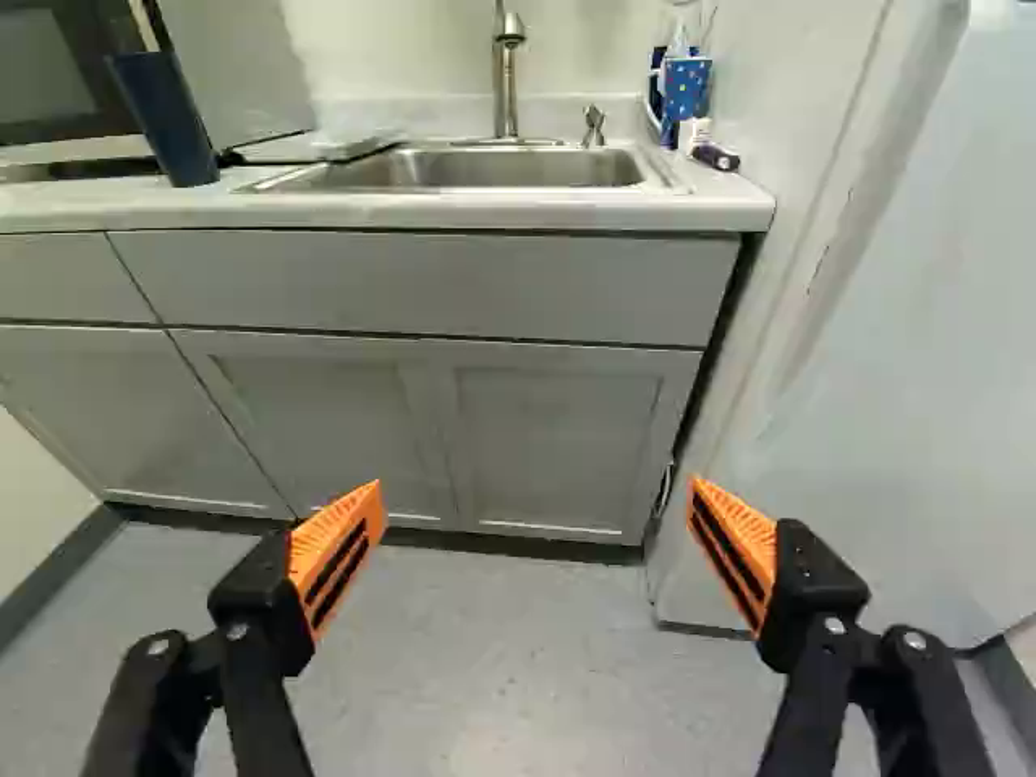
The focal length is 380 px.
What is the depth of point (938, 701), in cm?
8.2
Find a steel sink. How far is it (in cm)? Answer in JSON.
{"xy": [488, 167], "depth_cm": 84.0}
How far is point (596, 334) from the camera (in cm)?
57.3
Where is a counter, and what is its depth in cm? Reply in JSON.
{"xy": [389, 208], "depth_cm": 49.0}
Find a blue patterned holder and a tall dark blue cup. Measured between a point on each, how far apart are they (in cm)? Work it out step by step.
Blue patterned holder: pixel (683, 96), depth ~ 71.8 cm
Tall dark blue cup: pixel (161, 120), depth ~ 51.2 cm
Gap across the image ~ 83.0 cm
Depth gap = 71.8 - 51.2 = 20.6 cm
Straight-line distance = sqrt(gap across the image**2 + depth gap**2) = sqrt(83.0**2 + 20.6**2) = 85.5 cm
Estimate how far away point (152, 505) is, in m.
1.005
